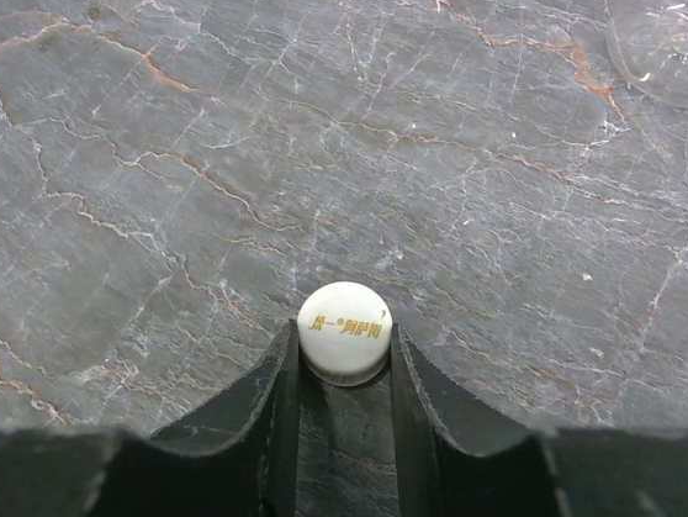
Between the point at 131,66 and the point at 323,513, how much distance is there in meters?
0.193

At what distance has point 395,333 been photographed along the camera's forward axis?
0.450 ft

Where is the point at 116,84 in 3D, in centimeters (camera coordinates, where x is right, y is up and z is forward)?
(-9.6, 7.3, 20.6)

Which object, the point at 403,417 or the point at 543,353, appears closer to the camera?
the point at 403,417

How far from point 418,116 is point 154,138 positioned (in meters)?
0.105

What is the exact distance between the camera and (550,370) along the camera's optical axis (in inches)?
5.81

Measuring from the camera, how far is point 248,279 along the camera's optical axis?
164 millimetres

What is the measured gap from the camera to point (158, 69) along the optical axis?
0.686 feet

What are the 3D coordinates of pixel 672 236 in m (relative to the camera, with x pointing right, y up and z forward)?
(0.117, 0.008, 0.167)

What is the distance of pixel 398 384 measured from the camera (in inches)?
4.44

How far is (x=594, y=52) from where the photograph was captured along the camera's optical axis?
0.207m

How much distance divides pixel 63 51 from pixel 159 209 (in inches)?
3.92

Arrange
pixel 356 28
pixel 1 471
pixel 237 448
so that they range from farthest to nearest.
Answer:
pixel 356 28 > pixel 237 448 > pixel 1 471

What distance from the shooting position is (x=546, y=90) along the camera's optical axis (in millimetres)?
198

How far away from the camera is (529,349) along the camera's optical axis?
0.495 feet

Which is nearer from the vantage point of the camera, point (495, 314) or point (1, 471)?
point (1, 471)

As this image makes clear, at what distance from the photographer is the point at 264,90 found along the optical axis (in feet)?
0.663

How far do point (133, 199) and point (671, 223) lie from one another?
19.6 centimetres

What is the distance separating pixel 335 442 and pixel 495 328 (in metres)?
0.062

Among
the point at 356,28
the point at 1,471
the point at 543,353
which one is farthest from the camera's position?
the point at 356,28

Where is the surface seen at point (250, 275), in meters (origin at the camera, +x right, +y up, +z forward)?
(-0.032, -0.006, 0.165)

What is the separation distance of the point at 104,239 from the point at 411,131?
0.398 ft

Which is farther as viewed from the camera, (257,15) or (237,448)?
(257,15)
